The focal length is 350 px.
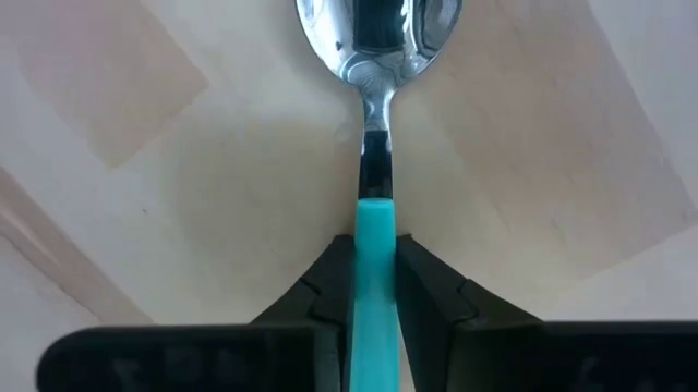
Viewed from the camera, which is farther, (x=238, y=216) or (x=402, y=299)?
(x=238, y=216)

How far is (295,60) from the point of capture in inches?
3.81

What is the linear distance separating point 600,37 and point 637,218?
5.3 cm

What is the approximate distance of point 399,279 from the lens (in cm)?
9.2

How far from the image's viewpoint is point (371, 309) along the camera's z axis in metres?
0.10

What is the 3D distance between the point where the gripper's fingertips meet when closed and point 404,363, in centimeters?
4.2

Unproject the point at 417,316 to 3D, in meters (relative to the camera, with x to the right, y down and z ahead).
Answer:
(0.016, 0.027, 0.079)

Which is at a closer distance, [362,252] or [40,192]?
[362,252]

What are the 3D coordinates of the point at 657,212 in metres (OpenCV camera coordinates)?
(0.090, 0.006, 0.102)

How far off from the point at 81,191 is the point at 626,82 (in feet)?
0.54

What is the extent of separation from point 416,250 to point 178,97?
0.264 ft

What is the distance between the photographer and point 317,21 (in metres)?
0.09

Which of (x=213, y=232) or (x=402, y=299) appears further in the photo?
(x=213, y=232)

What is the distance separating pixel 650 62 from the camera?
3.52 inches

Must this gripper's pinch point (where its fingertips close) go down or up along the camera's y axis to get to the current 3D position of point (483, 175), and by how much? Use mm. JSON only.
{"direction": "up", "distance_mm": 23}

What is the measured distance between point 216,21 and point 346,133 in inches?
1.82

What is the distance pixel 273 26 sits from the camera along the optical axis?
0.310 ft

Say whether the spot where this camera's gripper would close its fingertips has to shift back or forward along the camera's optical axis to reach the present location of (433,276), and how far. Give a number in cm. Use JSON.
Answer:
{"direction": "back", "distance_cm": 3.2}

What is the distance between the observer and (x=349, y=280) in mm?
76

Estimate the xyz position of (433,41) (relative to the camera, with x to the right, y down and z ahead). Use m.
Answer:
(0.022, -0.038, 0.089)

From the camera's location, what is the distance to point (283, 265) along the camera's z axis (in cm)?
11.8

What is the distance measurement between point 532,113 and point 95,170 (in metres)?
0.13

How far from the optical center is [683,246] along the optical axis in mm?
104

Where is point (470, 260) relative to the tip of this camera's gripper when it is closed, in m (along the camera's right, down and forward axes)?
(0.029, 0.003, 0.002)
